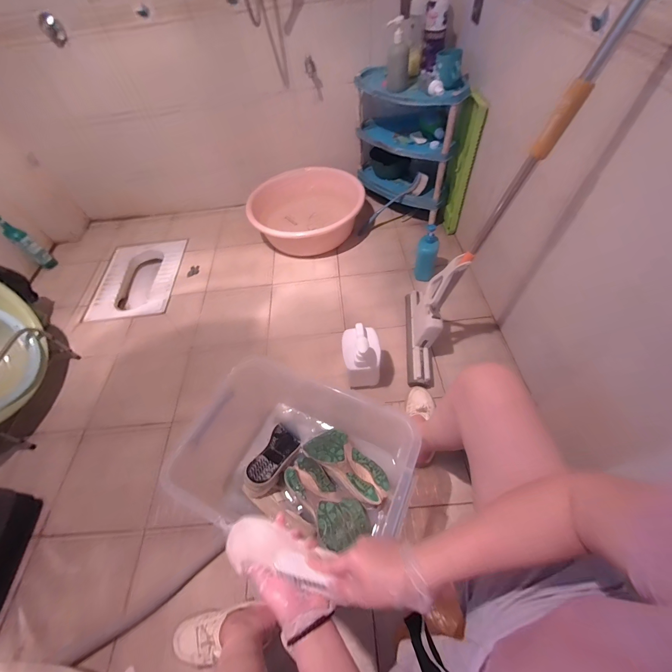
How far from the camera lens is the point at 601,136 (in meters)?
0.621

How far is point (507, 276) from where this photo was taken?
1052 mm

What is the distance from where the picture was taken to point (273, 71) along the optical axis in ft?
4.119

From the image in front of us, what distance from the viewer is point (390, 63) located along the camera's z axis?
1102mm

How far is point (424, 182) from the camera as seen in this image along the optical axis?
1342 mm

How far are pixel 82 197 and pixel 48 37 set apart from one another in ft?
2.106

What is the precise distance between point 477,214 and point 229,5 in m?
1.178

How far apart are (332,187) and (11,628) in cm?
170.3

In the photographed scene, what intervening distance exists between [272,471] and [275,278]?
87.3cm

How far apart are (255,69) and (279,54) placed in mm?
113

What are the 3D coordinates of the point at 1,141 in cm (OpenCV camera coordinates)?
(-142.6, -82.9, 130.7)

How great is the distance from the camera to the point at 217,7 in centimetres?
110.4

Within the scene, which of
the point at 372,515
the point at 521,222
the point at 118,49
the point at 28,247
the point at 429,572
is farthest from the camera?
the point at 28,247

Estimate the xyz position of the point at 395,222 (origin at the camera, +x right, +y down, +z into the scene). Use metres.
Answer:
(0.289, -0.554, 1.496)

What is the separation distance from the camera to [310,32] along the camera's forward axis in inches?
45.66

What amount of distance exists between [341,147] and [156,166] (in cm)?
95.3

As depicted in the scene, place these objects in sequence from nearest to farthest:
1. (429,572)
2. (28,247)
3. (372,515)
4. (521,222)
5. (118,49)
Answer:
(429,572) → (372,515) → (521,222) → (118,49) → (28,247)

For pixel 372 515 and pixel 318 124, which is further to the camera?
pixel 318 124

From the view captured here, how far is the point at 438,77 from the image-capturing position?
1057 mm

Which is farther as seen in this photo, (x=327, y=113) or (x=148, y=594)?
(x=327, y=113)

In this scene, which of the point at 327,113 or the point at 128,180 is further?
the point at 128,180

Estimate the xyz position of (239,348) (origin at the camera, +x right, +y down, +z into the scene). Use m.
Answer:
(-0.365, 0.047, 1.164)

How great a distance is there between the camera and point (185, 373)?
1088mm
